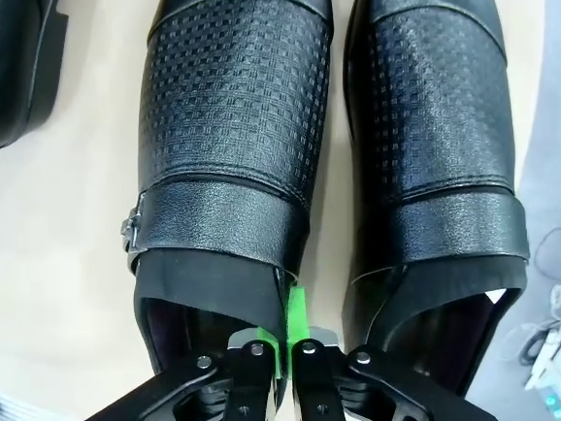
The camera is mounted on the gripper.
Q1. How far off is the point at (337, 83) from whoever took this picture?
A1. Looks like 173 millimetres.

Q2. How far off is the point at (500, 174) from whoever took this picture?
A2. Looks like 113 millimetres.

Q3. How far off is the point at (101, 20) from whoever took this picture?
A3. Looks like 156 millimetres.

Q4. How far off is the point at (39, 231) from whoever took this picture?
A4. Looks like 206 millimetres.

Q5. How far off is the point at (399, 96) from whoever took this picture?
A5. Looks like 126 millimetres.

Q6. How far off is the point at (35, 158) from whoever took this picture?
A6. Looks like 186 millimetres.

